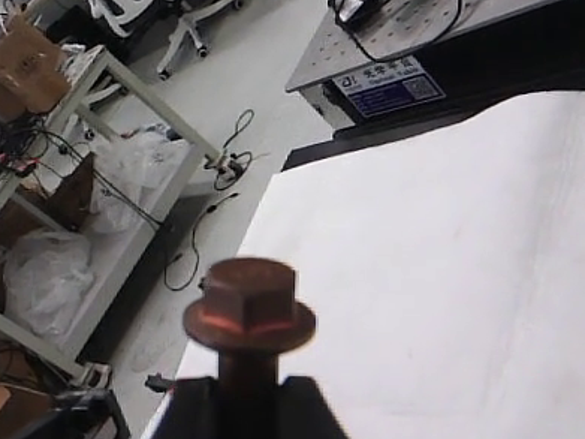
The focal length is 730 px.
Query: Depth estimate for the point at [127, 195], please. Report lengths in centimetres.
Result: 287.4cm.
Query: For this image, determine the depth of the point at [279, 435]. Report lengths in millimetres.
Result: 101mm.
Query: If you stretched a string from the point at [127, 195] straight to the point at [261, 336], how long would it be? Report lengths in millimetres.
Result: 2849mm.
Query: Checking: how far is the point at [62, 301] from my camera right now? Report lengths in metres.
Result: 2.498m.
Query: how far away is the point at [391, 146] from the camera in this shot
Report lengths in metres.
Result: 0.783m.
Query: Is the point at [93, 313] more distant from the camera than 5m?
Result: No.
